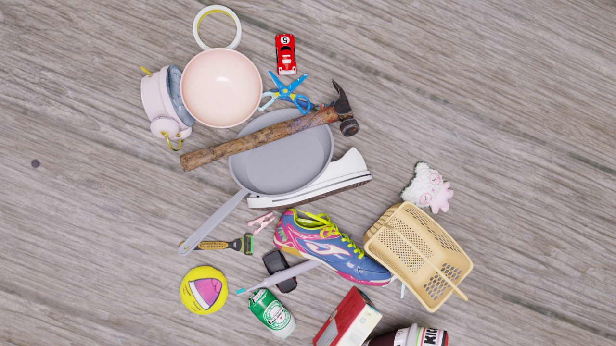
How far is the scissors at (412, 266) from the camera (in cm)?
91.2
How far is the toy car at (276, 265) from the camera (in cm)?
87.8
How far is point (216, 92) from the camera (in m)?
0.801
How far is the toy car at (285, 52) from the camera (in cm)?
87.2
